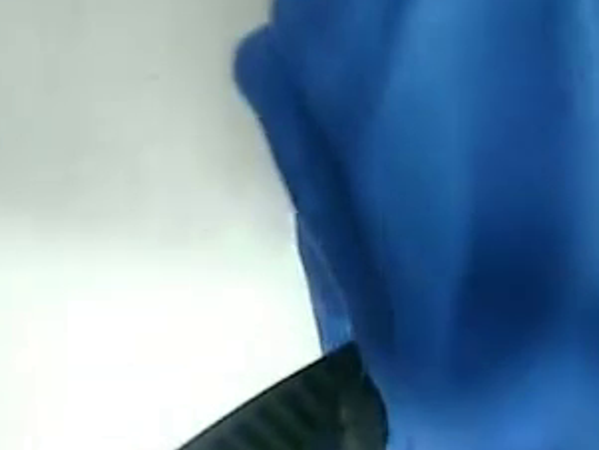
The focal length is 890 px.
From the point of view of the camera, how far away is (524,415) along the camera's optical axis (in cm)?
12.2

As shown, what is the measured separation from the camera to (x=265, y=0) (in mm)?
132

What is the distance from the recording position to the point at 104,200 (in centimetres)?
14.5

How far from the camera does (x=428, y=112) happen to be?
0.388 feet

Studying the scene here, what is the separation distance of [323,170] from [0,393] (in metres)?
0.073

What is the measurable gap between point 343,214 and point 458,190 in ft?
0.054

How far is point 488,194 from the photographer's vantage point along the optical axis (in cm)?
12.0

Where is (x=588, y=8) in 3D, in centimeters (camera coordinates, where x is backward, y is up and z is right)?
(-11.1, 2.8, 3.7)

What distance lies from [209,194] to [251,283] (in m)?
0.017

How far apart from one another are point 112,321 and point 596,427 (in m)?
0.080

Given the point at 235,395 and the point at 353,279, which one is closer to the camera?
the point at 353,279

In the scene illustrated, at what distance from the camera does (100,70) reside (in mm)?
136

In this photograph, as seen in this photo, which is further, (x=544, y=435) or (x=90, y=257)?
(x=90, y=257)

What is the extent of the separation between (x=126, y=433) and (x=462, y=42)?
0.090 meters

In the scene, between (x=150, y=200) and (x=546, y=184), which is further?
(x=150, y=200)

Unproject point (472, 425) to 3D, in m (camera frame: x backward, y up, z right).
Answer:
(-0.124, -0.028, 0.024)

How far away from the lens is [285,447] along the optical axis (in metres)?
0.110

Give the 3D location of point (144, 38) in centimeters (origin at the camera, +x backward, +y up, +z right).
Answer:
(-13.4, 2.7, -2.2)

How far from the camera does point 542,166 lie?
11.6 centimetres

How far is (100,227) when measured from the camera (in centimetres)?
14.8
